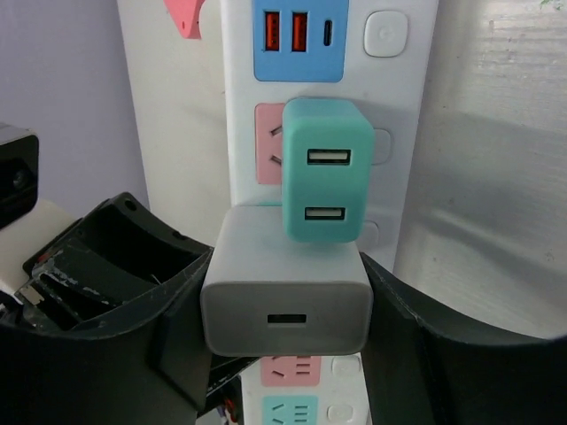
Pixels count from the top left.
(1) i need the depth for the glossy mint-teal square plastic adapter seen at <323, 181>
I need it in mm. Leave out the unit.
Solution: 100
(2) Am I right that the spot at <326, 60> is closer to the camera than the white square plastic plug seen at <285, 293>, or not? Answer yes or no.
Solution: No
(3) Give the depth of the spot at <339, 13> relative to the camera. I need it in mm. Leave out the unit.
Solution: 121
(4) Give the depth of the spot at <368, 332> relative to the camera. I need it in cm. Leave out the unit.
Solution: 11.0
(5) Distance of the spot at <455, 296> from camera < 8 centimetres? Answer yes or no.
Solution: No
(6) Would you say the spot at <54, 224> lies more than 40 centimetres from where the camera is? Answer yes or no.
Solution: No
